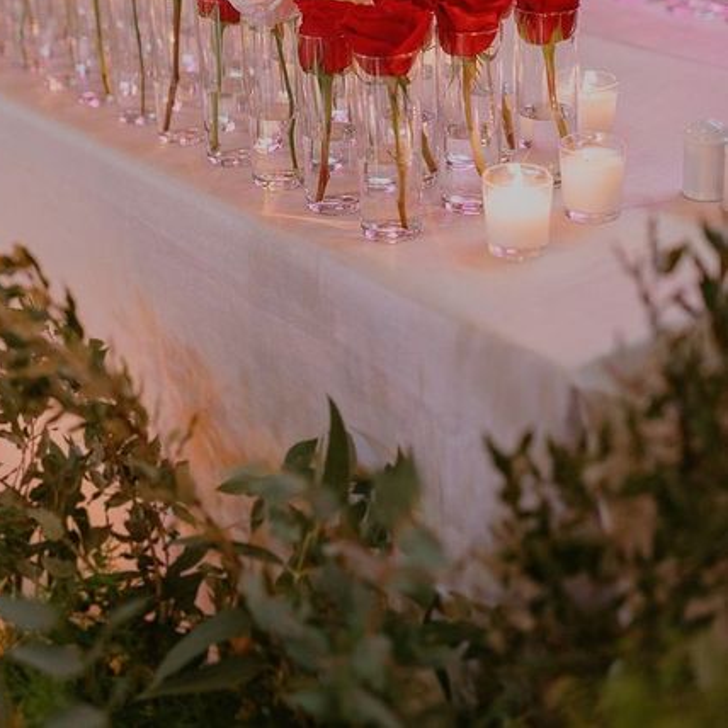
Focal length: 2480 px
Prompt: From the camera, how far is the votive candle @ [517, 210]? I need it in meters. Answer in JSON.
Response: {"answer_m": 1.92}

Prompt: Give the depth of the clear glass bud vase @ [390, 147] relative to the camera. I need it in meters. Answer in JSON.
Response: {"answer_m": 1.98}

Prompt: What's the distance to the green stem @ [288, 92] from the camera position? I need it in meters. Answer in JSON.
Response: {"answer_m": 2.08}

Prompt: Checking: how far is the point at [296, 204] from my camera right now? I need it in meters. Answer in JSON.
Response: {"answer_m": 2.05}

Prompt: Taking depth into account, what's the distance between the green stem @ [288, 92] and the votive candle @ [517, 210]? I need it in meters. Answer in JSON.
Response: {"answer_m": 0.26}

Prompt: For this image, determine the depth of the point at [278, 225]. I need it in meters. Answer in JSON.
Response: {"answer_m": 2.02}

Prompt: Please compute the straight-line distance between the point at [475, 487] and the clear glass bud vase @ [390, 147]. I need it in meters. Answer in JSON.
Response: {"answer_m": 0.28}

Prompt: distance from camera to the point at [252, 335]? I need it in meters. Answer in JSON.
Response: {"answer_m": 2.06}

